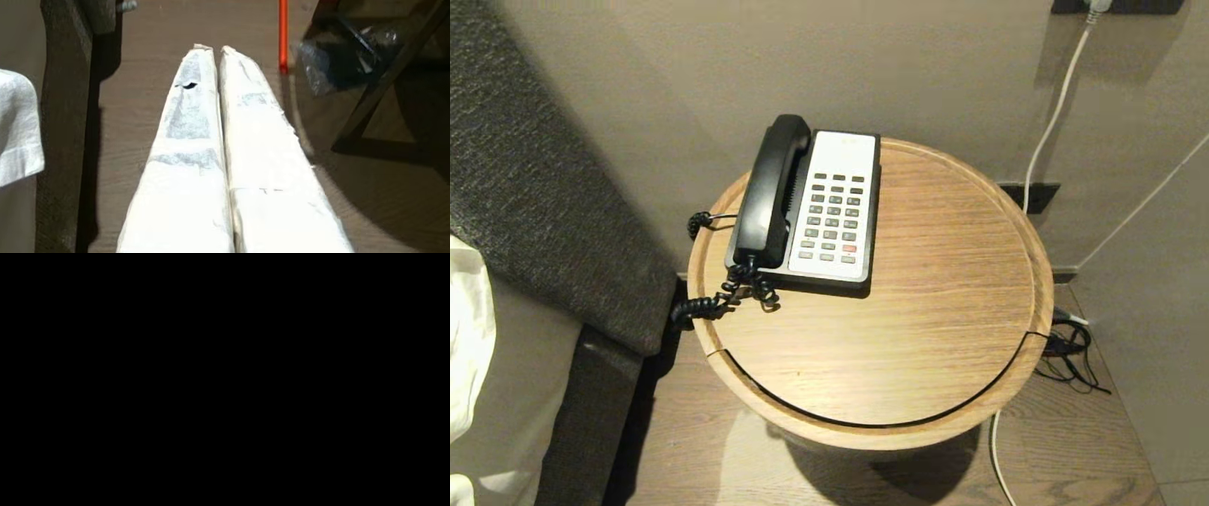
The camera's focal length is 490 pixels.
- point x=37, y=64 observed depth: 39.2 cm
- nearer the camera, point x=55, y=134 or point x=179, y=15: Point x=55, y=134
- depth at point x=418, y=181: 76.1 cm
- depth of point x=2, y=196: 33.0 cm
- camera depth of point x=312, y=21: 85.4 cm
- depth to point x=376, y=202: 74.7 cm
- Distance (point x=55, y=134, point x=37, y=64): 11.3 cm
